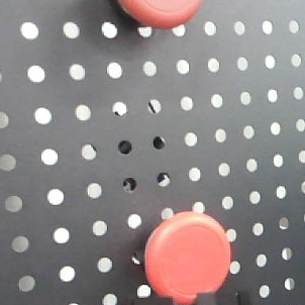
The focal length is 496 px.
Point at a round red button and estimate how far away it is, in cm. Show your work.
Pixel: (187, 256)
Opposite edges: (147, 276), (227, 237)
Size in pixels = sqrt((227 - 147)^2 + (276 - 237)^2) = 89 px
Physical size ≈ 3.8 cm
Depth = focal length * physical size / size in pixels = 496 * 3.8 / 89 = 21.2 cm
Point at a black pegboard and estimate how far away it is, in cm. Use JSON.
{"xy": [3, 164], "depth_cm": 19.0}
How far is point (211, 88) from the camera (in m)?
0.226
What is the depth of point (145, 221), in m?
0.219
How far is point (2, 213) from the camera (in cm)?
19.2
